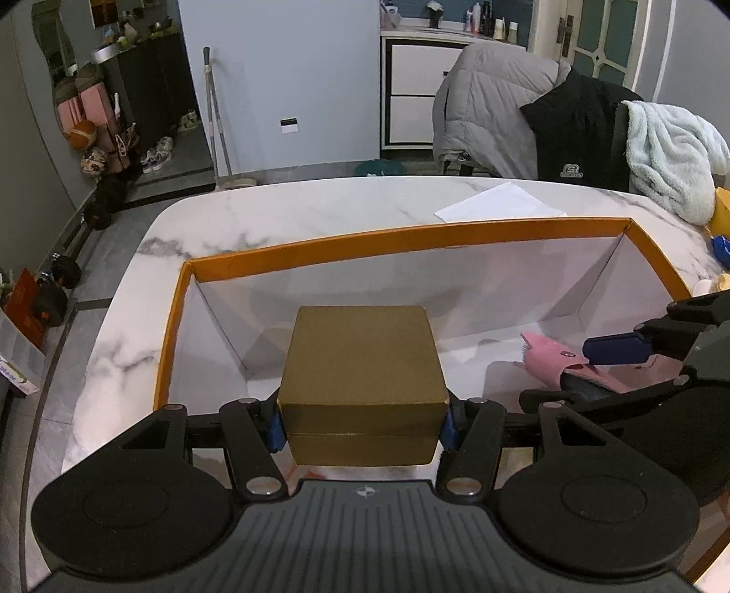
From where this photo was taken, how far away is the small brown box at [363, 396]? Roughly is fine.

about 107 mm

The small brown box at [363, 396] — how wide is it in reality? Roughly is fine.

about 55 mm

